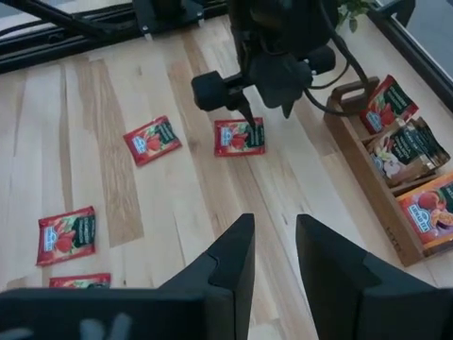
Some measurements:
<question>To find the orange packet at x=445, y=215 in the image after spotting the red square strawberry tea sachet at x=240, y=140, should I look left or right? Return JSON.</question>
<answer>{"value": "right"}</answer>
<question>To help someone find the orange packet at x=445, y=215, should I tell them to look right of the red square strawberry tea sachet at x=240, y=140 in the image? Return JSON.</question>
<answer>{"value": "yes"}</answer>
